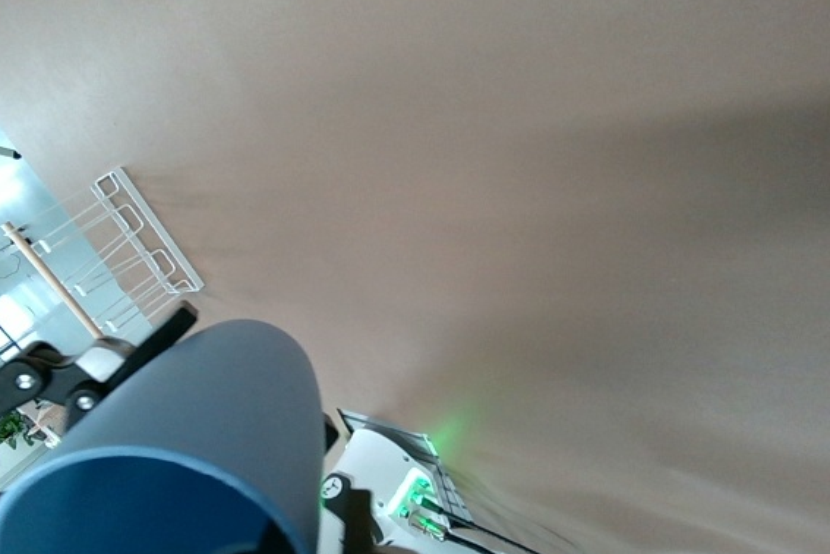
Q: How far left or right of the fingertips is the cup seen at <170, 447>?
[a] right: 2.8 centimeters
[b] left: 2.8 centimeters
A: [b] left: 2.8 centimeters
Q: In the end effector frame, what up/down move lines me up with the cup seen at <170, 447>?
[a] down: 4.0 centimeters
[b] up: 4.0 centimeters
A: [b] up: 4.0 centimeters
